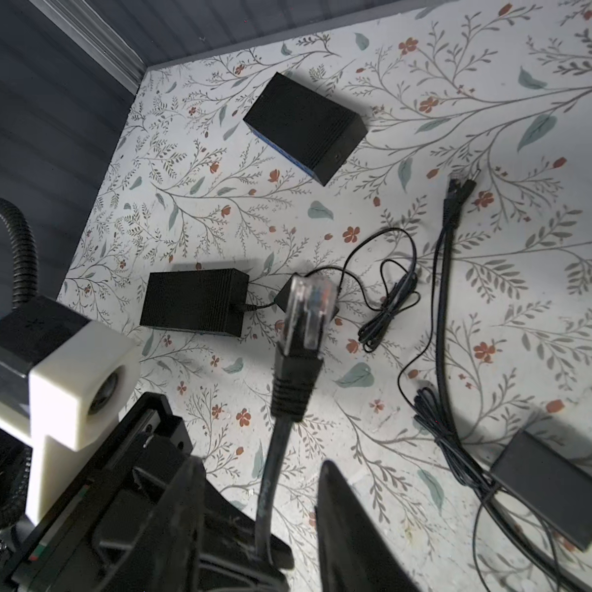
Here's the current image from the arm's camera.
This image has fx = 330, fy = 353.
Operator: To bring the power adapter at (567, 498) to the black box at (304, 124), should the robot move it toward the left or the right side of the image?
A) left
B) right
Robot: A
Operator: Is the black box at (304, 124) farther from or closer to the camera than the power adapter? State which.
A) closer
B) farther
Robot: B
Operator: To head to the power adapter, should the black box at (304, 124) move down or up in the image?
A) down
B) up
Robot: A
